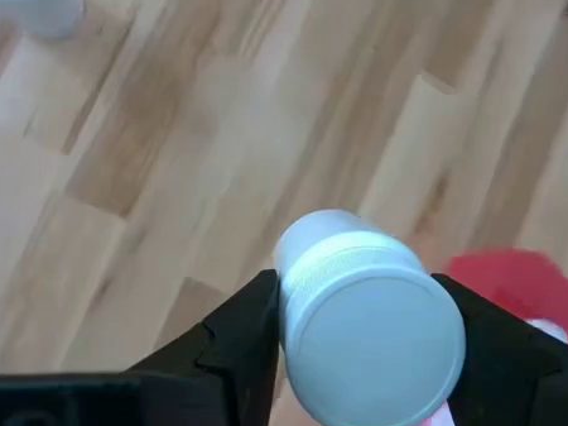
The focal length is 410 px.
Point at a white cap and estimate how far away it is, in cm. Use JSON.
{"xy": [372, 322], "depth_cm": 7.7}
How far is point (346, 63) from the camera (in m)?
0.275
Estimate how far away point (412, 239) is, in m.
0.295
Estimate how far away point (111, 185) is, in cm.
24.0
